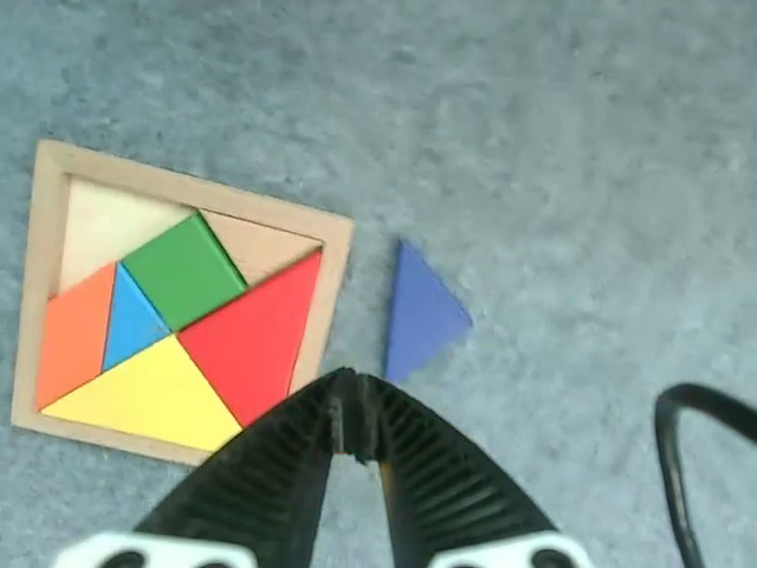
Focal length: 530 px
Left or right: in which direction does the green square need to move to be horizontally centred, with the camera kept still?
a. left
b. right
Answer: b. right
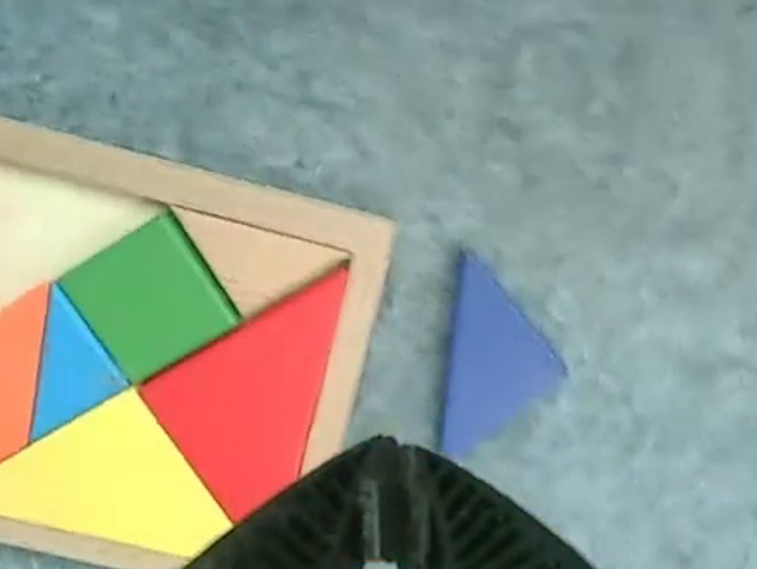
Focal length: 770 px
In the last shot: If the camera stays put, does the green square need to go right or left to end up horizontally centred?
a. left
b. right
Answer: b. right
